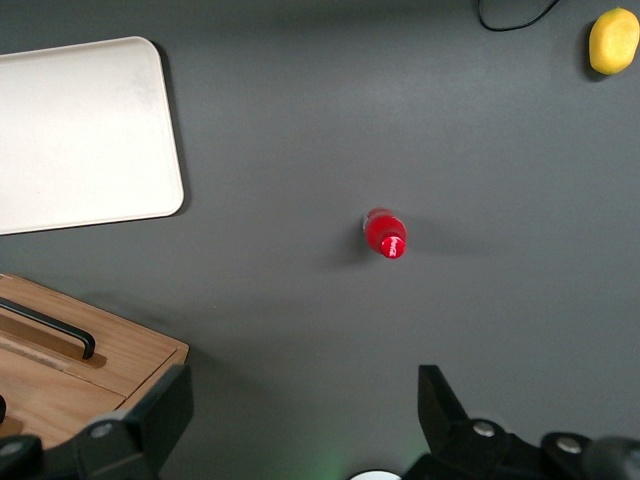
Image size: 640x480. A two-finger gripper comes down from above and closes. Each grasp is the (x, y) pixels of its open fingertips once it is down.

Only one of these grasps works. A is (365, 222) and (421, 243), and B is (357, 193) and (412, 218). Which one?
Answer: A

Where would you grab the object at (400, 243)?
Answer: [[377, 268], [400, 214]]

